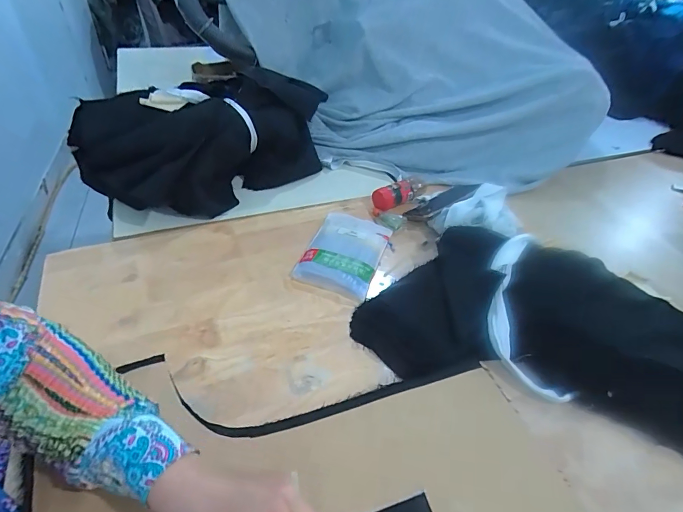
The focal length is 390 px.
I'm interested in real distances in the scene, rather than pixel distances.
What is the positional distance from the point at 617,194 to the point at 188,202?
0.903 m

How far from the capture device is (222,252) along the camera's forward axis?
1.989 ft

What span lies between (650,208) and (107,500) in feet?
3.458

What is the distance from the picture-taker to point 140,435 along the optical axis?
0.945ft

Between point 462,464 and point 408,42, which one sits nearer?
point 462,464

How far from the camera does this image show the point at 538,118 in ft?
2.657

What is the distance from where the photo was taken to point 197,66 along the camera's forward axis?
1.025 m

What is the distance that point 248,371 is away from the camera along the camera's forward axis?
1.482 ft

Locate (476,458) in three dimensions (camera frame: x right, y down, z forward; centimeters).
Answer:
(13.2, 19.7, 37.7)

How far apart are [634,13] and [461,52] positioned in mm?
843

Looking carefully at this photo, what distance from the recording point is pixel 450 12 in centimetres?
81.0

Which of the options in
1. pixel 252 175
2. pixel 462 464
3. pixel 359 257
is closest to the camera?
pixel 462 464

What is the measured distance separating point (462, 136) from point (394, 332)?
20.16 inches

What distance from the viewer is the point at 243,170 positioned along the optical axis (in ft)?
2.564

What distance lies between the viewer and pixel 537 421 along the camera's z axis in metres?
0.423

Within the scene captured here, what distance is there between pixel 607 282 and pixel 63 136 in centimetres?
237.8

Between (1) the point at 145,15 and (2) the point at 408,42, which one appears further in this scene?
(1) the point at 145,15

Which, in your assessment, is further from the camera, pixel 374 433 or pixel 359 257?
pixel 359 257

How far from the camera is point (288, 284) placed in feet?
1.849

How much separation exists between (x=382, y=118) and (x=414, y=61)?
0.136 meters

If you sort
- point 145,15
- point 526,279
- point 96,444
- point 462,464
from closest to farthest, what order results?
point 96,444, point 462,464, point 526,279, point 145,15

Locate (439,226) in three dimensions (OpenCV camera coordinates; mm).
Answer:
(167, -50, 659)

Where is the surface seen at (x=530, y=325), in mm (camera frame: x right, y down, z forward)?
(234, 85, 479)
